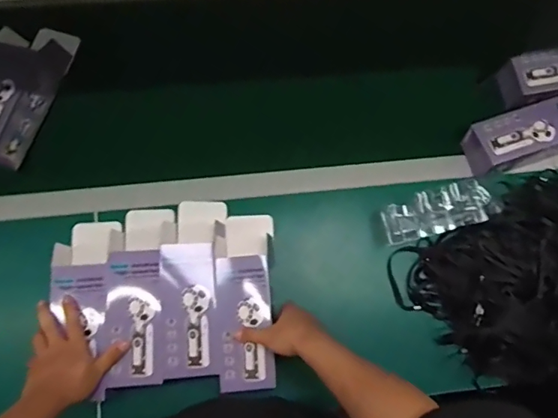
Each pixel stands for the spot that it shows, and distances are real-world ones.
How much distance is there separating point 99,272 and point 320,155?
48.0 centimetres

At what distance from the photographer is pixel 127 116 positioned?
808 millimetres

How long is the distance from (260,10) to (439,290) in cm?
55.5

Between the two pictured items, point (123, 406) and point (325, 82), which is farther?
point (325, 82)

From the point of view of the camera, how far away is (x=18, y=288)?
77.0 centimetres

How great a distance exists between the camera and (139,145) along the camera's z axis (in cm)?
82.4

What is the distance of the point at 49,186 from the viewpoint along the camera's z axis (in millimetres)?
788

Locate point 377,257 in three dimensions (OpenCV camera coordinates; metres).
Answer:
(0.163, 0.080, 0.764)

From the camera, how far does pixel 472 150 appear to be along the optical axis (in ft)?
2.575

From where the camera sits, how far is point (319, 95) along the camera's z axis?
2.978ft

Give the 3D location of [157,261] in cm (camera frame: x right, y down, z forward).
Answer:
(-17.7, 7.6, 70.1)

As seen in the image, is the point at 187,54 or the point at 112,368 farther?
the point at 187,54

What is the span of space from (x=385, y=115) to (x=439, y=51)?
155mm

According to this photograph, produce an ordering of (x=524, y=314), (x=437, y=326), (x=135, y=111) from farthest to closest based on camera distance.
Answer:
(x=135, y=111) → (x=437, y=326) → (x=524, y=314)

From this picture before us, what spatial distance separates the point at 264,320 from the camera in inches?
27.14

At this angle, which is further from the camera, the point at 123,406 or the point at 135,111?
the point at 135,111

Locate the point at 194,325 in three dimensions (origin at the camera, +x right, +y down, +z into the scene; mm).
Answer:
(-120, 167, 682)

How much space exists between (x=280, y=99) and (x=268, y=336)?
1.515 ft

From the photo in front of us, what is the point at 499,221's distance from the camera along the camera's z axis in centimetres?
74.7

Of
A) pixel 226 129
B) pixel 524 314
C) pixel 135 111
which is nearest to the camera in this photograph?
pixel 524 314

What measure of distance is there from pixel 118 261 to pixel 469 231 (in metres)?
0.548

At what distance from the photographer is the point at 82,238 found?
30.15 inches

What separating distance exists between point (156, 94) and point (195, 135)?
0.103m
